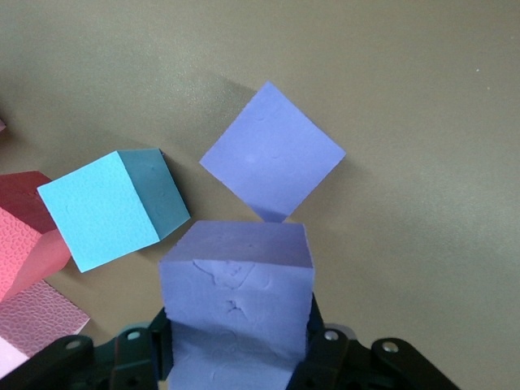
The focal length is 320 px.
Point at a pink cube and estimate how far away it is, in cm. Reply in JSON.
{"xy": [35, 251], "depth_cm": 20.4}
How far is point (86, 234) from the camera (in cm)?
19.4
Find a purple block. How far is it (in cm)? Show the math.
Pixel: (237, 279)
Endpoints: (165, 305), (310, 305)
Span in pixels = 310 − 165 = 145 px
True span ≈ 5.7 cm
Depth = focal length × true span ÷ span in pixels = 320 × 5.7 ÷ 145 = 12.6 cm
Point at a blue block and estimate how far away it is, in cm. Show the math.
Pixel: (118, 205)
Endpoints: (61, 232), (172, 179)
Span in pixels = √((172 − 61)² + (232 − 179)²) = 123 px
True span ≈ 8.0 cm
Depth = focal length × true span ÷ span in pixels = 320 × 8.0 ÷ 123 = 20.8 cm
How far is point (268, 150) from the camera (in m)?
0.177
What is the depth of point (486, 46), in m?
0.215
